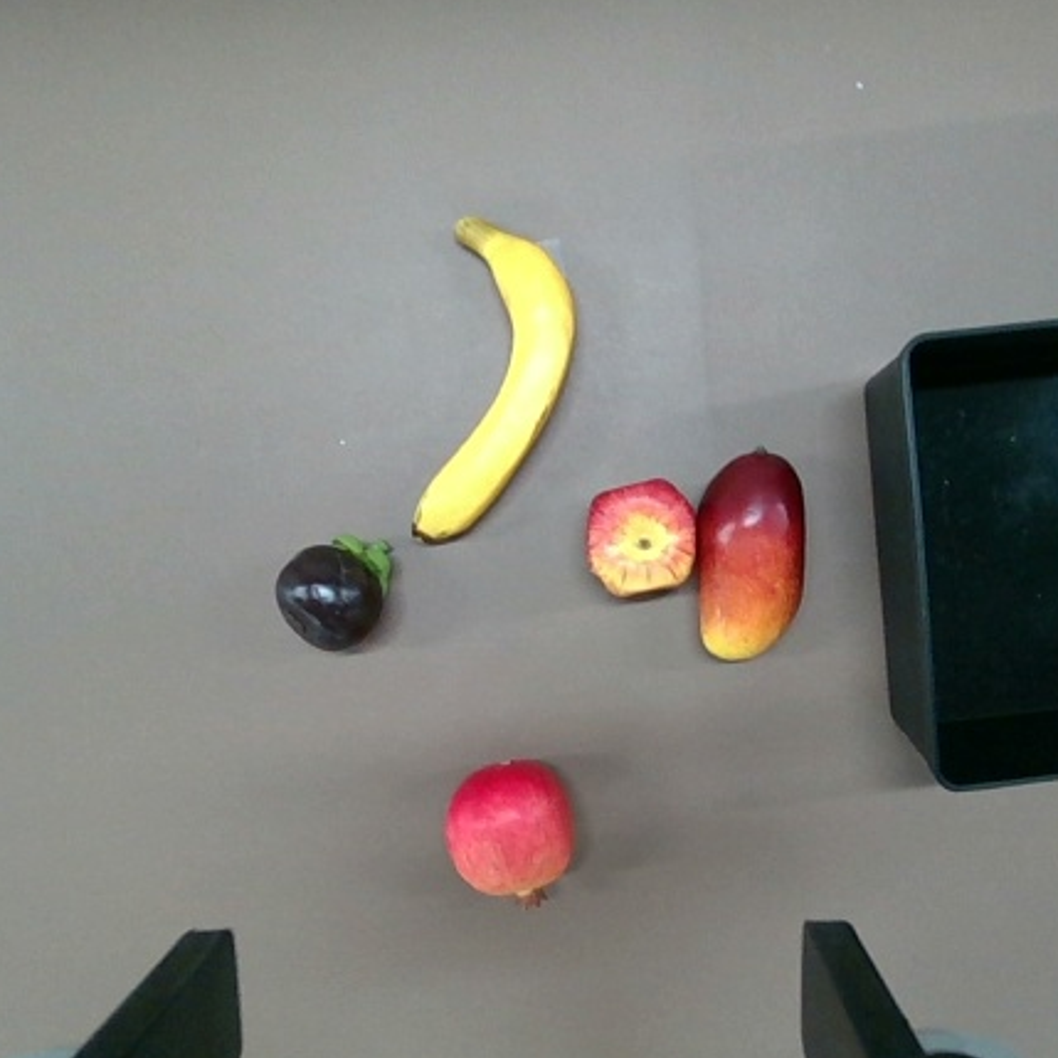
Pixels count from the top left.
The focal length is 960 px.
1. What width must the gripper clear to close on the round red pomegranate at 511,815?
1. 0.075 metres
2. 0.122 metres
1.
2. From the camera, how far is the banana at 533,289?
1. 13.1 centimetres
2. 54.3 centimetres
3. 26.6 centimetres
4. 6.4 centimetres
2.
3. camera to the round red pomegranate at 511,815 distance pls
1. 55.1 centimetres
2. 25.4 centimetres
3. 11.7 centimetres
1.
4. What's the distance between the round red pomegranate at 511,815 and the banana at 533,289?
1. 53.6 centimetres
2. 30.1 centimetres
2.
